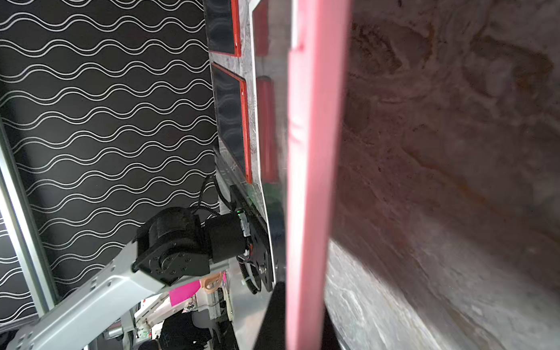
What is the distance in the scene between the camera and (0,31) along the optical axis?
0.494 metres

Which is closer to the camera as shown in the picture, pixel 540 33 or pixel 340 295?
pixel 540 33

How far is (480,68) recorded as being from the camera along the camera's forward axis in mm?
86

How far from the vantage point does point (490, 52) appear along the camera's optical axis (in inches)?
3.21

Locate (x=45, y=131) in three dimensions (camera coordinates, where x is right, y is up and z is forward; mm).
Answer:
(-466, 84, 569)

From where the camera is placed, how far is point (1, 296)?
64.3cm

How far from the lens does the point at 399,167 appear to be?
0.130 metres

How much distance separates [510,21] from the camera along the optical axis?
7.4cm

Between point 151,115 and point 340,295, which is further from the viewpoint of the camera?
point 151,115

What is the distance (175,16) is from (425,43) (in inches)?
24.03

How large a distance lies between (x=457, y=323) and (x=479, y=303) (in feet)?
0.058

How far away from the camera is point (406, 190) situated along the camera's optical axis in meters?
0.129

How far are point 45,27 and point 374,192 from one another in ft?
2.176

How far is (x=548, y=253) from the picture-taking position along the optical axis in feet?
0.263

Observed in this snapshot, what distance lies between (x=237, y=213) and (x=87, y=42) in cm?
44.5

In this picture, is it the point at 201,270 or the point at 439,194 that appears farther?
the point at 201,270

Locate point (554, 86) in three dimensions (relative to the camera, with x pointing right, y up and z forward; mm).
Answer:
(78, 23, 69)
